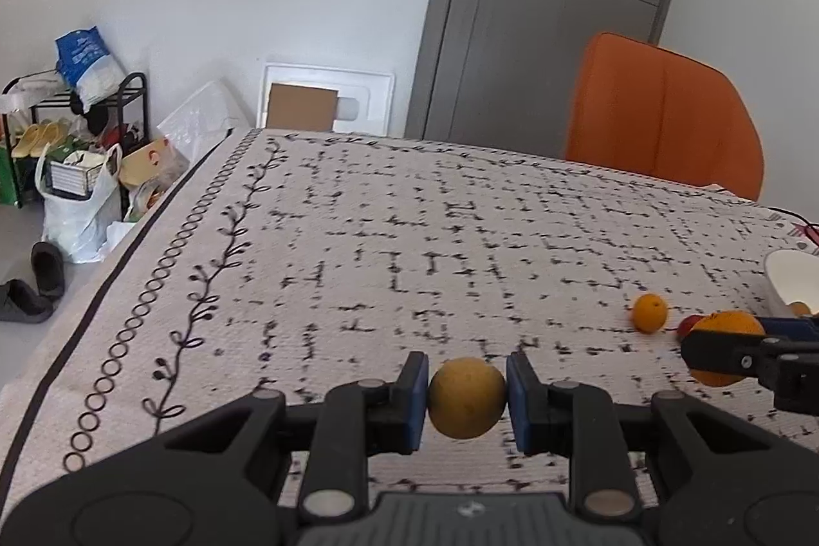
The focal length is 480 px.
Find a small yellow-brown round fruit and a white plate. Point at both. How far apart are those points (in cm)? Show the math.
Small yellow-brown round fruit: at (469, 387), depth ≈ 12.4 cm
White plate: at (798, 277), depth ≈ 36.5 cm
Gap across the image ≈ 30.1 cm
Depth gap = 36.5 − 12.4 = 24.1 cm
Distance = √(gap across the image² + depth gap²) = √(30.1² + 24.1²) = 38.6 cm
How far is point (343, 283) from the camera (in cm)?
26.7
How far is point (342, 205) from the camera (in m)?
0.35
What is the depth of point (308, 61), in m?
1.51
